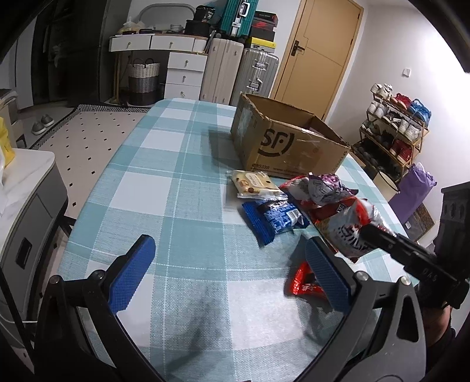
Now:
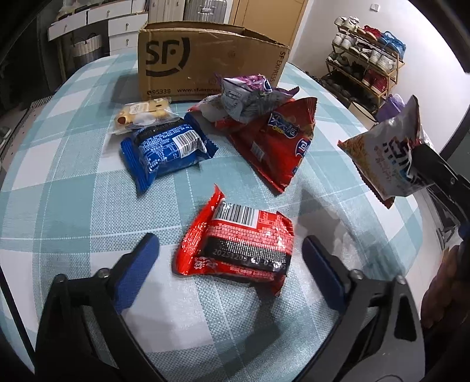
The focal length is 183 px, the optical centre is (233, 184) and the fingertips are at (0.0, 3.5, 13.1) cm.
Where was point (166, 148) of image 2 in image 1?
[284, 219]
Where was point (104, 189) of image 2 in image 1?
[232, 237]
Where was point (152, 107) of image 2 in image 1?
[264, 183]
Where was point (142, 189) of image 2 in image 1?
[265, 242]
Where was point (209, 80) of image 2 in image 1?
[295, 165]
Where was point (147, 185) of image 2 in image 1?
[269, 241]
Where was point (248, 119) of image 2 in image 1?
[323, 204]
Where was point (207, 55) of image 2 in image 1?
[300, 148]
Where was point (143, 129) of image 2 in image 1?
[266, 201]
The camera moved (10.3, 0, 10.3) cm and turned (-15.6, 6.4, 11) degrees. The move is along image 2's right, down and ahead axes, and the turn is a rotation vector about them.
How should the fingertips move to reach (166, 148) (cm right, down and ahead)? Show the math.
Same point in image 1: (284, 219)
Lens distortion: too large to triangulate
Depth by eye ≈ 14.9 cm
Right of the camera ≈ -5.8 cm
Down from the camera ≈ -3.1 cm
Offset = (right, down, depth) - fingertips = (-5.8, -3.1, 14.9) - (0.0, 3.5, 13.1) = (-5.8, -6.6, 1.8) cm
Would the fingertips close on that exact spot? no
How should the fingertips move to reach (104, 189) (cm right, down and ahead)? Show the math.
Same point in image 1: (232, 237)
Lens distortion: too large to triangulate
Depth by eye ≈ 14.2 cm
Right of the camera ≈ -12.3 cm
Down from the camera ≈ 0.5 cm
Offset = (right, down, depth) - fingertips = (-12.3, 0.5, 14.2) - (0.0, 3.5, 13.1) = (-12.3, -3.0, 1.1) cm
Would the fingertips close on that exact spot? no
